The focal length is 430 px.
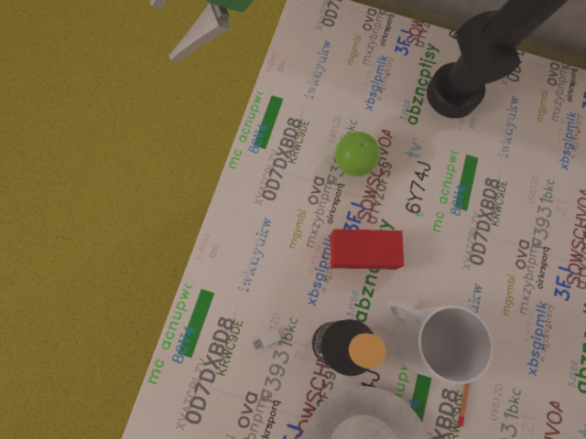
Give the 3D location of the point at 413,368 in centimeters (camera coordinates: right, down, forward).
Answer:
(15.8, 19.5, 56.8)

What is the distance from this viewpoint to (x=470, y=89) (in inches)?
25.56

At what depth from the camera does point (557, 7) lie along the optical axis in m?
0.49

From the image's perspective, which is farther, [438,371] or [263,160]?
[263,160]

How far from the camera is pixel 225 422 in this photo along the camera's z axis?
57.6 centimetres

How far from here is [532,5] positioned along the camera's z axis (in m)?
0.50

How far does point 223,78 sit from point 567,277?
56.63 inches

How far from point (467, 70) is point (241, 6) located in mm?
357

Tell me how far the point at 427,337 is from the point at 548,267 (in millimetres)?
220

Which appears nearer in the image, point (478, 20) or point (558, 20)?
point (478, 20)

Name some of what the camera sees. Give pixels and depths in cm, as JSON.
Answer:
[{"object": "bottle", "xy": [348, 347], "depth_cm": 40.7}, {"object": "box", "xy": [366, 249], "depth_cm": 60.5}, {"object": "mug", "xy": [442, 342], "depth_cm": 61.2}, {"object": "USB stick", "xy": [267, 339], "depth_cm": 59.5}]

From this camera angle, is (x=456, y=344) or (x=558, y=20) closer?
(x=456, y=344)

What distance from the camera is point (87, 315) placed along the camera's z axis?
148.0 cm

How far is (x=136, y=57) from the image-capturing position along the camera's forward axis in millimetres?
1736

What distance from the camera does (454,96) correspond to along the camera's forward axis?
67.4cm

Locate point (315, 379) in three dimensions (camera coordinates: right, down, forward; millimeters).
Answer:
(31, 219, 595)

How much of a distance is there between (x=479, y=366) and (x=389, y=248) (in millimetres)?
184

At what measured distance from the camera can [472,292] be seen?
0.64 metres
